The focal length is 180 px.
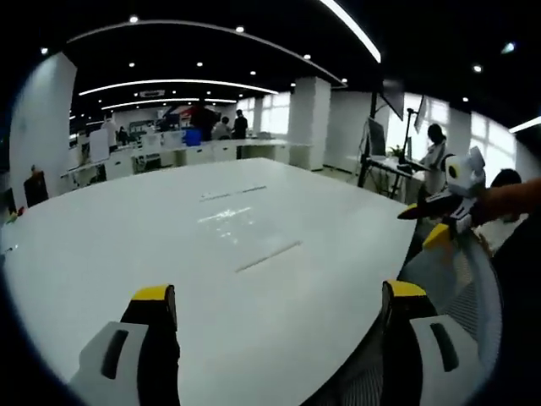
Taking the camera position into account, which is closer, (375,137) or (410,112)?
(375,137)

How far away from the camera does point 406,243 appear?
1.331 feet

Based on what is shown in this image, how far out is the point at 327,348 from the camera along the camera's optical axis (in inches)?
6.73

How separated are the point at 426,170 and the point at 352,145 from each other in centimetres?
357.6

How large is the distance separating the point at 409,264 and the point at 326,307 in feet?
0.772

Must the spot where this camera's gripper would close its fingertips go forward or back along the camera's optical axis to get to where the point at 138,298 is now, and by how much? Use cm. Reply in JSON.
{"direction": "back", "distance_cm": 6.0}

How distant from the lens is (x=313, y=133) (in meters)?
4.395

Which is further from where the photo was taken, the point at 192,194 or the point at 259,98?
the point at 259,98

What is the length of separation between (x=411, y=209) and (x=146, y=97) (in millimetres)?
6646

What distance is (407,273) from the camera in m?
0.290

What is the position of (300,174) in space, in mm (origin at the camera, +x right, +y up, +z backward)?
(145, 166, -1024)

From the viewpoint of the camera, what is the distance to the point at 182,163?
2.387 m

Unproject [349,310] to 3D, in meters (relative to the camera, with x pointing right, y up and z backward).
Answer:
(0.117, -0.169, -0.228)

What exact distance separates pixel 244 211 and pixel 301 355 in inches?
16.36

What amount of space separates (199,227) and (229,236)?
0.088 m

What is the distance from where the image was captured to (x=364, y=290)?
0.873 feet

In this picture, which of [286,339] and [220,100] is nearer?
[286,339]

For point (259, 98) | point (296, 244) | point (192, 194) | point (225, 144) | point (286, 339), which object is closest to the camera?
point (286, 339)

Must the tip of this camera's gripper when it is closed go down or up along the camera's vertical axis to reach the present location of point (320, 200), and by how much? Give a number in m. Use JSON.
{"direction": "up", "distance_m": 0.063}

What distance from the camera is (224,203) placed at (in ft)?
1.871

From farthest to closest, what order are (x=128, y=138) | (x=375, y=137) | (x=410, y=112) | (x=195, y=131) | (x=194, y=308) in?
(x=128, y=138) > (x=195, y=131) > (x=410, y=112) > (x=375, y=137) > (x=194, y=308)

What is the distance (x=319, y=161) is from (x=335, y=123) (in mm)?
1352

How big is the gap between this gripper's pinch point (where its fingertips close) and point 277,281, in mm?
186

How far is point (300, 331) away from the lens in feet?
0.649

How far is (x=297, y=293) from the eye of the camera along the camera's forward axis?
0.869 ft

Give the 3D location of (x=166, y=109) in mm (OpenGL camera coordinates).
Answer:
(-3657, 3161, -4616)

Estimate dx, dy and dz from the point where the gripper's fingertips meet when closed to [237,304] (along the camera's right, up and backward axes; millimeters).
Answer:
(-55, -101, -111)
